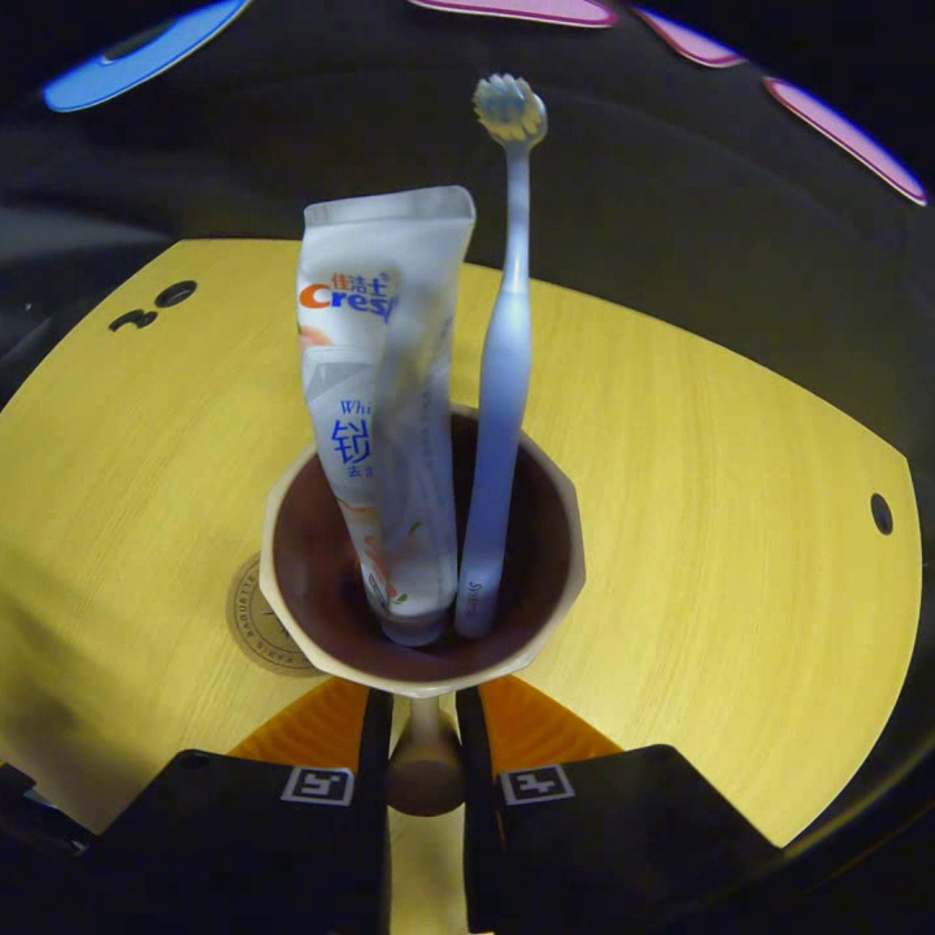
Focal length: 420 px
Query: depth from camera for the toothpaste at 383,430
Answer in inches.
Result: 3.3 inches
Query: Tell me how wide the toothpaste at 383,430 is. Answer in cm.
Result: 3.1 centimetres
